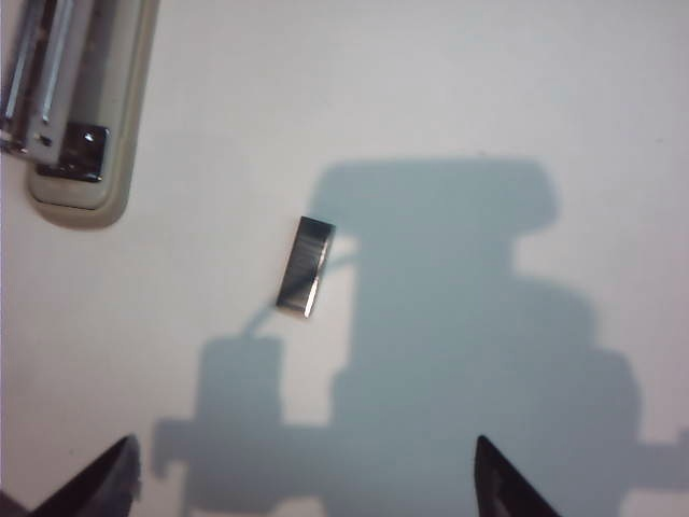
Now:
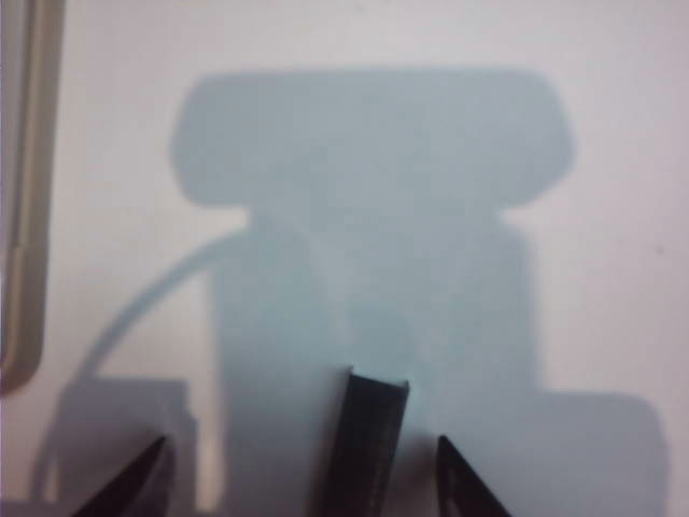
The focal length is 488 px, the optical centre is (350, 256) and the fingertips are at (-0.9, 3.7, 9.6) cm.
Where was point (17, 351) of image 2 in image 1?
[113, 200]
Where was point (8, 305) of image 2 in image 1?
[113, 169]
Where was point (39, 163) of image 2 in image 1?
[139, 90]
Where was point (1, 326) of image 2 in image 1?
[108, 180]
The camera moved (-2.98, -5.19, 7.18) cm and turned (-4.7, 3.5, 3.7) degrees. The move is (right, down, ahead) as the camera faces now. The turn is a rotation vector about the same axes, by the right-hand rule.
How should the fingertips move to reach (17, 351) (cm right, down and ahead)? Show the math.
Same point in image 1: (113, 200)
Lens distortion: small
With the camera's turn undone = (113, 200) rotated by (4.7, -3.5, -3.7) degrees = (67, 174)
Shift in y = 174 - 351 = -177 px
Pixels from centre = 174 - 256 = -82 px
Depth = (focal length × move down - pixels from centre × move ahead) / shift = (488 × (-5.19) - (-82) × 7.18) / (-177) = (-2532.72 - (-588.76)) / (-177) = -1943.96 / (-177) = 11.0 cm
Right of the camera = (x - centre x) × depth / focal length = (17 - 350) × 11.0 / 488 = -7.5 cm
Down from the camera = (y - centre y) × depth / focal length = (351 - 256) × 11.0 / 488 = 2.1 cm
From the fingertips = (right, down, depth) - fingertips = (-7.5, 2.1, 11.0) - (-0.9, 3.7, 9.6) = (-6.6, -1.6, 1.4) cm
Would closing now pinch that exact spot? no
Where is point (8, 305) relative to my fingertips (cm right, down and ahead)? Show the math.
Same point in image 1: (113, 169)
Lens distortion: small
With the camera's turn undone = (113, 169) rotated by (4.7, -3.5, -3.7) degrees = (64, 141)
Shift in y = 141 - 305 = -164 px
Pixels from centre = 141 - 256 = -115 px
Depth = (focal length × move down - pixels from centre × move ahead) / shift = (488 × (-5.19) - (-115) × 7.18) / (-164) = (-2532.72 - (-825.7)) / (-164) = -1707.02 / (-164) = 10.4 cm
Right of the camera = (x - centre x) × depth / focal length = (8 - 350) × 10.4 / 488 = -7.3 cm
Down from the camera = (y - centre y) × depth / focal length = (305 - 256) × 10.4 / 488 = 1.0 cm
From the fingertips = (right, down, depth) - fingertips = (-7.3, 1.0, 10.4) - (-0.9, 3.7, 9.6) = (-6.4, -2.7, 0.8) cm
Would closing now pinch that exact spot? no
